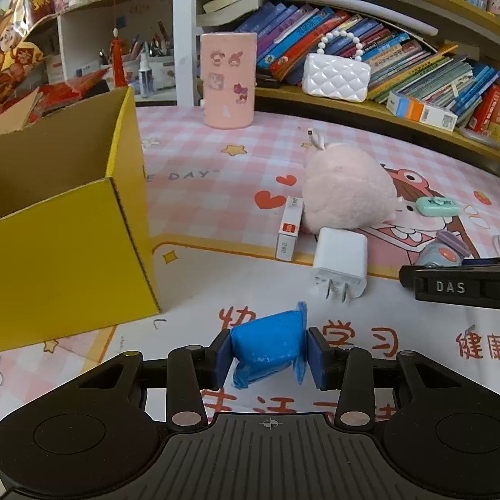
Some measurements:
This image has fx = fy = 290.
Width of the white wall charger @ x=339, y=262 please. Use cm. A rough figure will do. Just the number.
4
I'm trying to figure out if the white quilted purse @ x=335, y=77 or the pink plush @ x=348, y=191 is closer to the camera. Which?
pink plush
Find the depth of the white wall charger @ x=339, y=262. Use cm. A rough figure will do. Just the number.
21
